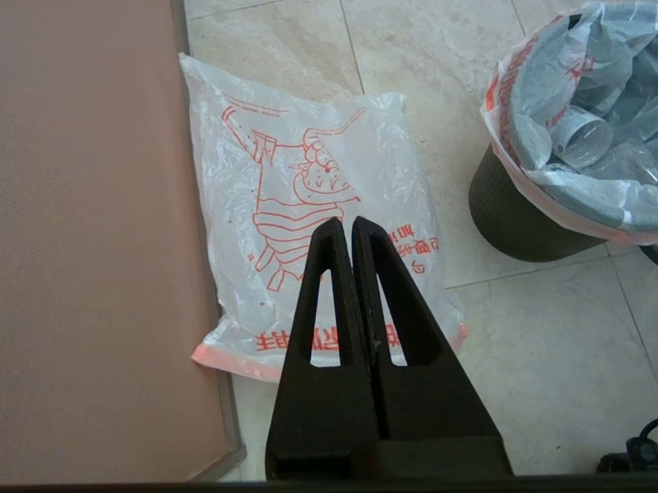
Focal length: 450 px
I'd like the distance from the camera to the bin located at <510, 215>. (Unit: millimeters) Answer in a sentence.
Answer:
Seen from the camera, the bin located at <510, 215> lies at a depth of 625mm.
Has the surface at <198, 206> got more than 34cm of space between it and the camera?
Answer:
Yes
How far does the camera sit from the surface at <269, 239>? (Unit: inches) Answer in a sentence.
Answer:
From the lens, the surface at <269, 239> is about 22.3in away.
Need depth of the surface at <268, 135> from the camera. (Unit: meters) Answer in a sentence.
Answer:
Looking through the camera, the surface at <268, 135> is about 0.679m away.
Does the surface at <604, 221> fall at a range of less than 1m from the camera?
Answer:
Yes
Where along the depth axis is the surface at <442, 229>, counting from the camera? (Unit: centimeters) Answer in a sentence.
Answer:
The depth of the surface at <442, 229> is 74.9cm.
